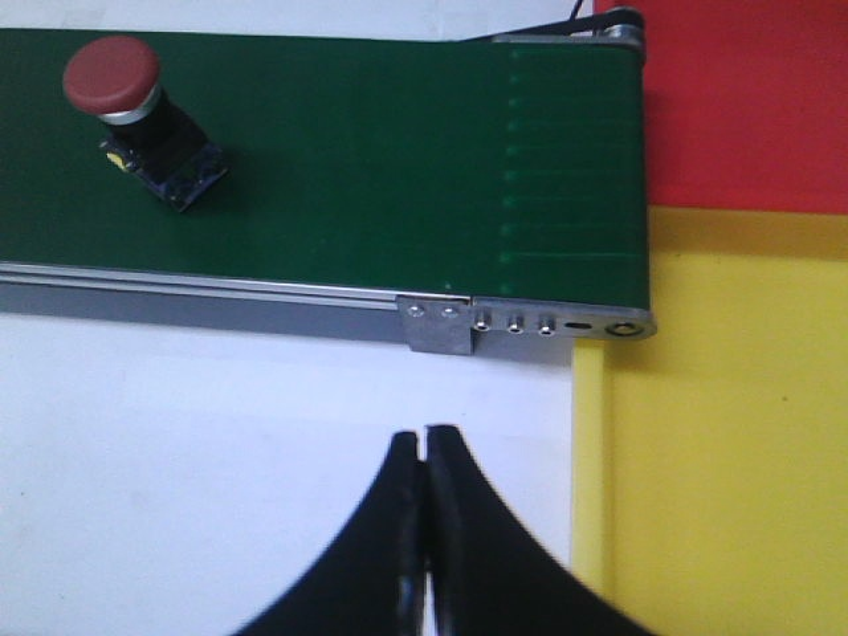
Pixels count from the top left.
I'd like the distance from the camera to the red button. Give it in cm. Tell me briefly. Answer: The red button has a depth from the camera of 25.5 centimeters.
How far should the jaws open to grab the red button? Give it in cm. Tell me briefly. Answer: The physical width of the red button comes out to 3.6 centimeters.
